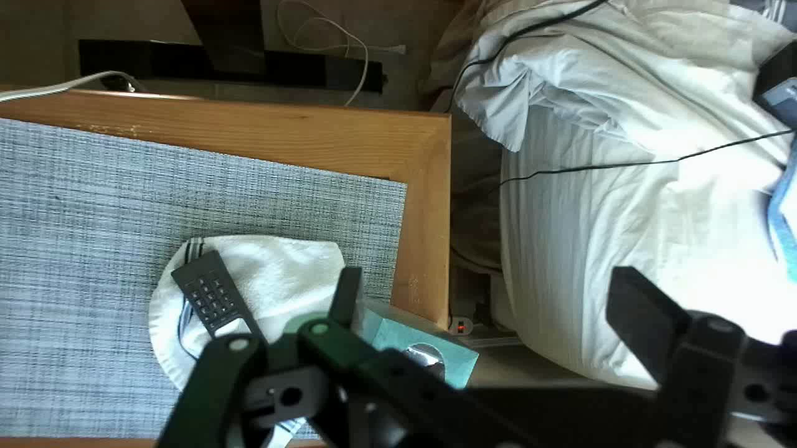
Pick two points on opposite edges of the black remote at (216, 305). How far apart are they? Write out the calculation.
True size ≈ 4.8 cm
Edges: (198, 316), (239, 294)
Apparent size = sqrt((239 - 198)^2 + (316 - 294)^2) = 47 px
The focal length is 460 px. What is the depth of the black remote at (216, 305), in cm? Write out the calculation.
Depth = focal length * true size / apparent size = 460 * 4.8 / 47 = 47.0 cm
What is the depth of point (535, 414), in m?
0.088
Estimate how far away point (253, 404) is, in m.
0.106
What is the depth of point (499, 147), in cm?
91.5
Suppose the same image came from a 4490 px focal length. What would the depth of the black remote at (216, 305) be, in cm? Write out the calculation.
Depth = focal length * true size / apparent size = 4490 * 4.8 / 47 = 458.6 cm
